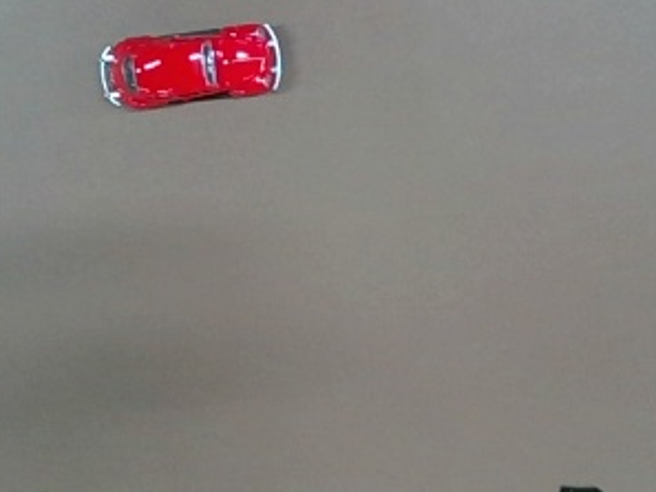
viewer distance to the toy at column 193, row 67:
0.539 m
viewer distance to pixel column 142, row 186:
0.582 m
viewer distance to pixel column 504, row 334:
0.598 m
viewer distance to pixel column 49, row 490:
0.641 m
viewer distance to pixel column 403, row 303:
0.595 m
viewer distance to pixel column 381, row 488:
0.631 m
